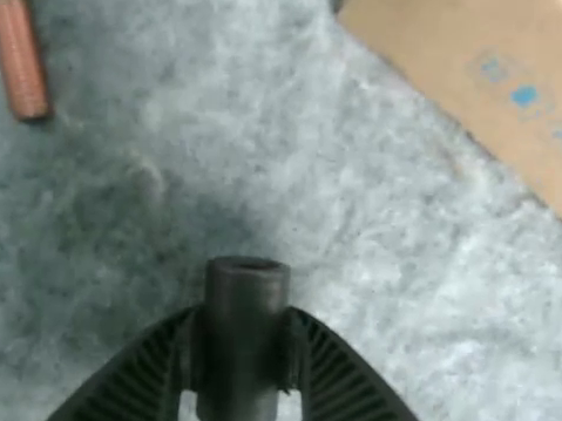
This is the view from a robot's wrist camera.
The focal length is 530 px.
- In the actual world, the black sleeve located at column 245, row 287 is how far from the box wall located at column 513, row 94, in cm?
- 7.4 cm
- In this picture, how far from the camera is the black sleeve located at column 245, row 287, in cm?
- 10.6 cm
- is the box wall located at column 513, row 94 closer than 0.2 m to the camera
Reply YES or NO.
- YES
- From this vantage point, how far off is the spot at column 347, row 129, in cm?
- 13.7 cm
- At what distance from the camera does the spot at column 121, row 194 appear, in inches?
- 4.9 in
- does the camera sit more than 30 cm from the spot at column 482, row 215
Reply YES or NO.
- NO
